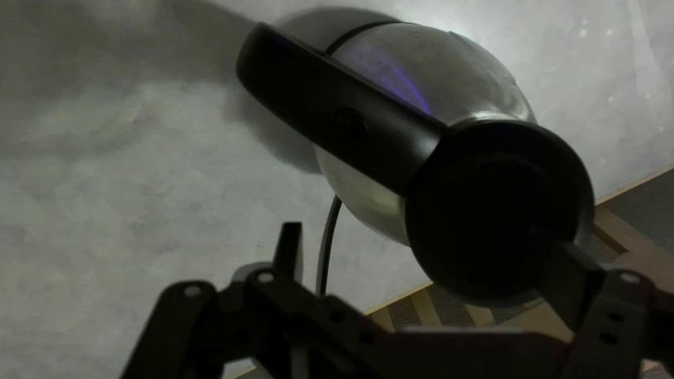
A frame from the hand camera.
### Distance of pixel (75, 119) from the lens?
Maybe 0.395 meters.

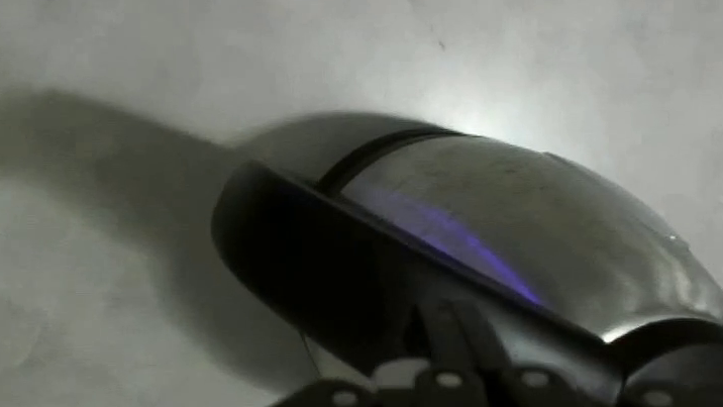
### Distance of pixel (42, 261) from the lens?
Maybe 0.382 meters.

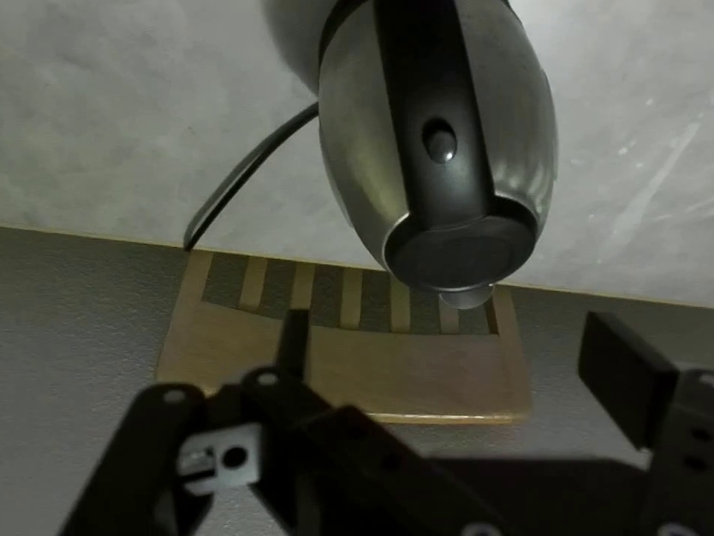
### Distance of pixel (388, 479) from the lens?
Maybe 0.081 meters.

